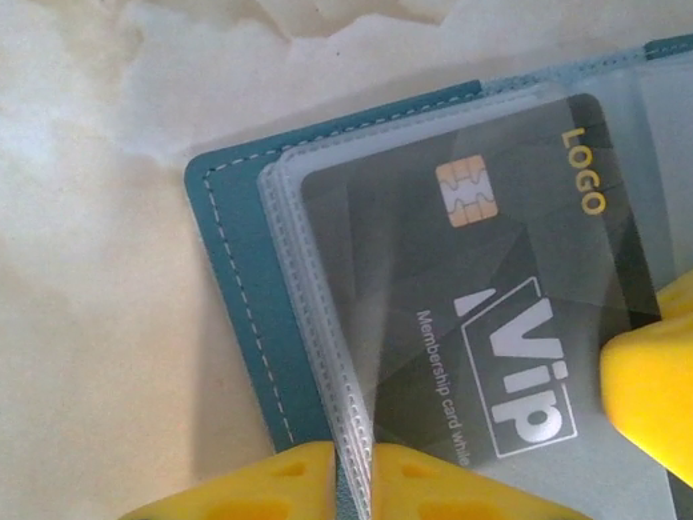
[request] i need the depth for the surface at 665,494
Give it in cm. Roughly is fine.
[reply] It's about 9 centimetres away.
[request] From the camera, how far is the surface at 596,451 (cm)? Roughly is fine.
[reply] It's 9 centimetres away.
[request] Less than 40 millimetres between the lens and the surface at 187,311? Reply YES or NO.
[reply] NO
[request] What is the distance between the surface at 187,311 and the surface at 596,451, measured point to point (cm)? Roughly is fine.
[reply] They're about 8 centimetres apart.
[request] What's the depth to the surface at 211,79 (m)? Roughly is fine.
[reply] It's roughly 0.10 metres from the lens.
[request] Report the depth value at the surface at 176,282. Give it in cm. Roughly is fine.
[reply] Its depth is about 9 centimetres.
